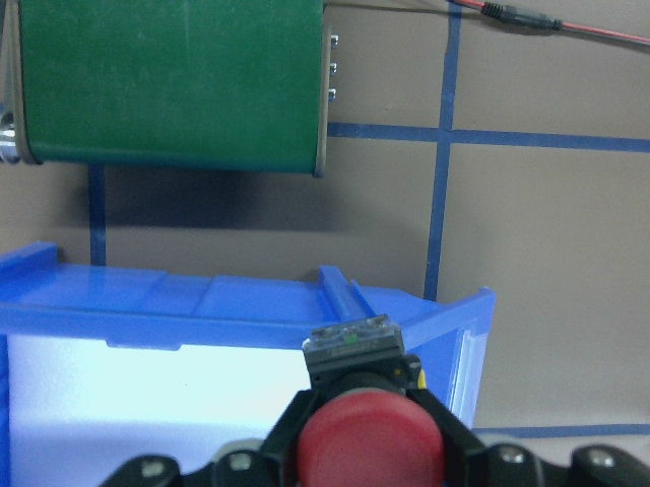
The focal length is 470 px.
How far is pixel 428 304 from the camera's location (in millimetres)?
335

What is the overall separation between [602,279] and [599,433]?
0.135 metres

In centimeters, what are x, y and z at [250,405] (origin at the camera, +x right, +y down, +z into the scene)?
(-5.3, 11.1, 32.4)

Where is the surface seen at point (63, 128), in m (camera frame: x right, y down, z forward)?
(-0.135, -0.059, 0.241)

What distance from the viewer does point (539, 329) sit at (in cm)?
37.4

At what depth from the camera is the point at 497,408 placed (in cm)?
38.0

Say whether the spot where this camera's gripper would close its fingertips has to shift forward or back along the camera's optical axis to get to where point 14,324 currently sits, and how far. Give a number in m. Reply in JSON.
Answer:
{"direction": "forward", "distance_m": 0.028}

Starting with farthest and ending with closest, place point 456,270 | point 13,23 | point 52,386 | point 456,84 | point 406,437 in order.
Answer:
point 456,270 → point 456,84 → point 52,386 → point 13,23 → point 406,437

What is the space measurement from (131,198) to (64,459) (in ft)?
0.589

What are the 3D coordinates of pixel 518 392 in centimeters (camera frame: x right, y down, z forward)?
(15.4, 12.0, 38.1)

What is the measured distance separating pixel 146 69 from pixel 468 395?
267mm

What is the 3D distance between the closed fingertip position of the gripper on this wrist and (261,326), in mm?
62

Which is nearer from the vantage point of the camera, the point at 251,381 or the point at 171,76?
the point at 171,76

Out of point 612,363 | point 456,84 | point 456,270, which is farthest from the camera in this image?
point 612,363

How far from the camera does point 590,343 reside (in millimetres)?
382

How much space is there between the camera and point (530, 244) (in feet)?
1.186

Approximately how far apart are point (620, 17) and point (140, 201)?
1.204 feet

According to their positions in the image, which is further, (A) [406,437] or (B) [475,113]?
(B) [475,113]

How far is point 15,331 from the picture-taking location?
0.189 metres

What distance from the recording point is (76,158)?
0.248 meters

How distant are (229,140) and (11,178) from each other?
163mm

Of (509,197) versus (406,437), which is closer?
(406,437)

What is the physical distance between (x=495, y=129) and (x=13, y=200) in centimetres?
33.4

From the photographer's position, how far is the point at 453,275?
35.7cm

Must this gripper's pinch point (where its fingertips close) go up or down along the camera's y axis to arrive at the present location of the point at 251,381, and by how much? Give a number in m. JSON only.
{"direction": "down", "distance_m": 0.037}

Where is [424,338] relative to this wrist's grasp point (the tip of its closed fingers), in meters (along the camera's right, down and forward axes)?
(0.036, -0.011, 0.073)

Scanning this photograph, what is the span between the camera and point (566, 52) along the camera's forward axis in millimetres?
341
